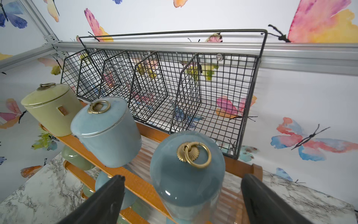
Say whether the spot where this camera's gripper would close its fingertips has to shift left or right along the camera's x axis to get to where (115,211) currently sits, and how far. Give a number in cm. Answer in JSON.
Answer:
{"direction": "left", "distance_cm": 4.9}

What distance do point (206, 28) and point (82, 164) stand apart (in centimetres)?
44.6

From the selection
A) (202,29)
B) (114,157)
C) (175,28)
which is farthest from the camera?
(175,28)

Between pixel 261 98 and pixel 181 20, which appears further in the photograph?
pixel 261 98

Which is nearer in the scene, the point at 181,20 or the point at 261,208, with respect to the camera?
the point at 261,208

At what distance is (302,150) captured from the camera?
0.33 meters

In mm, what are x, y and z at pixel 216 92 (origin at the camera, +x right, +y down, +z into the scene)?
(97, -47, 335)

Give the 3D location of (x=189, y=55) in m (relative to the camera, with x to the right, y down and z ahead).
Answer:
(0.023, -0.120, 0.291)

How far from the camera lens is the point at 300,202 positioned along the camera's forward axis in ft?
1.22

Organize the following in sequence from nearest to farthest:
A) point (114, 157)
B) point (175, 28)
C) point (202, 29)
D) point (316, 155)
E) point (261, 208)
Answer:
point (261, 208) → point (114, 157) → point (202, 29) → point (175, 28) → point (316, 155)

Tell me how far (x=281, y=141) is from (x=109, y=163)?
0.42 m

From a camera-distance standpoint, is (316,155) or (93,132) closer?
(93,132)

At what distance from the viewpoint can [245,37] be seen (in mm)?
241

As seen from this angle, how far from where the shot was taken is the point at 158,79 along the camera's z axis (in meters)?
0.40

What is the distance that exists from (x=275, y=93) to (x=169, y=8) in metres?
0.29

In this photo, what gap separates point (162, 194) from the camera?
0.11 m

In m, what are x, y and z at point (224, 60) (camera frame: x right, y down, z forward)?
(0.091, -0.096, 0.253)

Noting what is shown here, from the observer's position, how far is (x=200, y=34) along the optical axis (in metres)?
0.27

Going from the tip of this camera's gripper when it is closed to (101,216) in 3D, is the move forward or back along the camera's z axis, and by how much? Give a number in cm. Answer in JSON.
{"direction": "back", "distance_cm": 2.4}

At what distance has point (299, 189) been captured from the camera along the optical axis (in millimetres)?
393

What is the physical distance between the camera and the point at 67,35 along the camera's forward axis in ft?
1.70

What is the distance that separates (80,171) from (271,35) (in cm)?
56.3

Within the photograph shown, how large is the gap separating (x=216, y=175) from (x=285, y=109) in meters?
0.28

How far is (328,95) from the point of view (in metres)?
0.24

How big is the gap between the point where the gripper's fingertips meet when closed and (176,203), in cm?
2.6

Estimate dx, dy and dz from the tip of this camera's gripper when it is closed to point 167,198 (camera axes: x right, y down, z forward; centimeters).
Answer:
(-1.6, 2.1, 1.6)
